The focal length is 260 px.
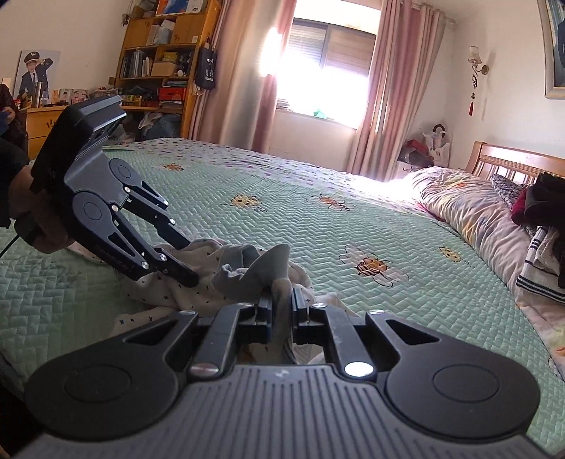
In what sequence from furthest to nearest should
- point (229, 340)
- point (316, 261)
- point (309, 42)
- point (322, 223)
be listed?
1. point (309, 42)
2. point (322, 223)
3. point (316, 261)
4. point (229, 340)

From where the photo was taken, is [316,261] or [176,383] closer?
[176,383]

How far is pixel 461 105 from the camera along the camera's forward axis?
1791mm

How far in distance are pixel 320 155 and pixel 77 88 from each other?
249.8cm

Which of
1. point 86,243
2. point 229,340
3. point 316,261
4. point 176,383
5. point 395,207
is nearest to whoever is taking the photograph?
point 176,383

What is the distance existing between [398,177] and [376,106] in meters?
0.724

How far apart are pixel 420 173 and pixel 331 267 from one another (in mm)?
1310

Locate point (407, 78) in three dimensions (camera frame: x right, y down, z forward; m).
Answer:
(1.202, -1.465, 2.041)

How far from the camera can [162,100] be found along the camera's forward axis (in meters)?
2.079

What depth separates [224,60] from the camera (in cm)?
216.1

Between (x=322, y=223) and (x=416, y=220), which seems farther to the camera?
(x=416, y=220)

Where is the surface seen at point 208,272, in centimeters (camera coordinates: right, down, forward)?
(-6.5, 3.7, 22.1)

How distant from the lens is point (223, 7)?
1935mm

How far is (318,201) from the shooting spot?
823 mm

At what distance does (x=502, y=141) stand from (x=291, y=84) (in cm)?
227.7

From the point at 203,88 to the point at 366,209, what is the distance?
209.5 cm

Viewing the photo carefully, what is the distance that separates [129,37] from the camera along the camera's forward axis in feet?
6.053

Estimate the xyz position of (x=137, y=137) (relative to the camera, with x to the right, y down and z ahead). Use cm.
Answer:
(-142.9, -90.6, 218.9)

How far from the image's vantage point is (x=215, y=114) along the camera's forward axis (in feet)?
7.639

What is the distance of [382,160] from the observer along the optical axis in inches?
91.56

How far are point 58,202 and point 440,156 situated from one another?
2607 millimetres

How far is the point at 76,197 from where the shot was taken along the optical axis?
16.1cm

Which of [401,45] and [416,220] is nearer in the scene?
[416,220]
